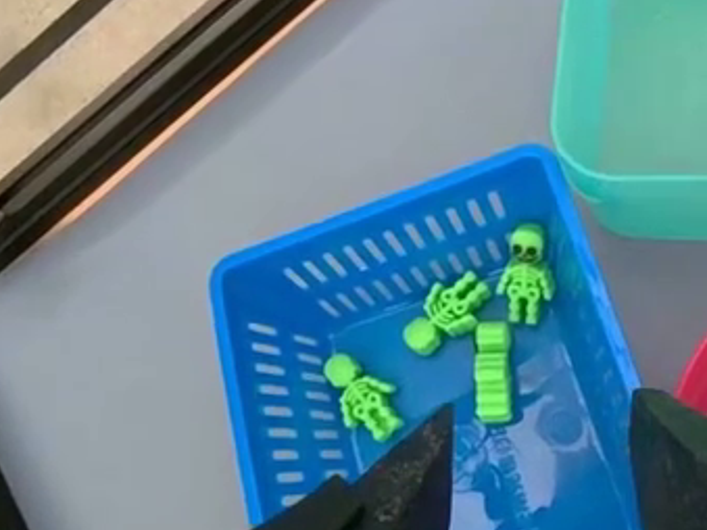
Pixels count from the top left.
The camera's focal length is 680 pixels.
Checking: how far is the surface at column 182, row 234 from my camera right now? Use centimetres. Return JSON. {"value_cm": 29.9}
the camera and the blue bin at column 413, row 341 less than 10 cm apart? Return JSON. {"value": false}
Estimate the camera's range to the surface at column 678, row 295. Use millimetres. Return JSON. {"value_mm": 219}
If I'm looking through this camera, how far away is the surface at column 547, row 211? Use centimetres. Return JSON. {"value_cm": 20.4}
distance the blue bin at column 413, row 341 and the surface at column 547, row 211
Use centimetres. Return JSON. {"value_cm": 6.5}
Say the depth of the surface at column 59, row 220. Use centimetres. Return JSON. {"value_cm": 32.5}
